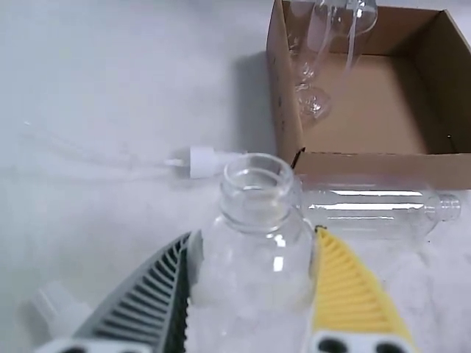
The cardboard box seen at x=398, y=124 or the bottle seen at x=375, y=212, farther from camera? cardboard box
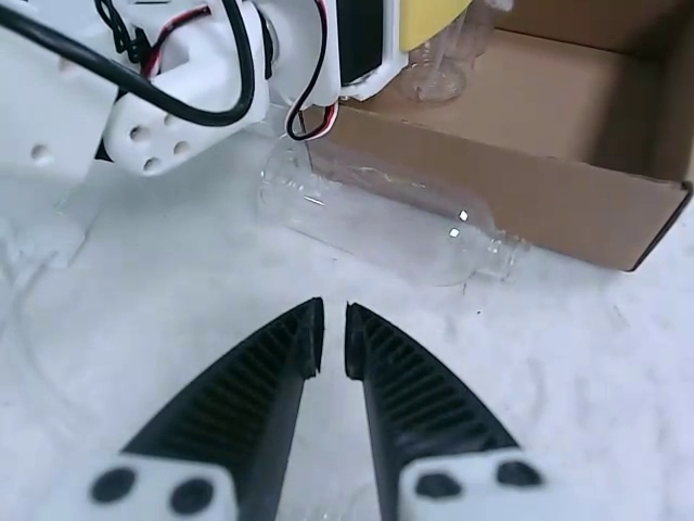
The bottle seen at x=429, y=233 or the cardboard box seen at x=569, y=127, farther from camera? cardboard box
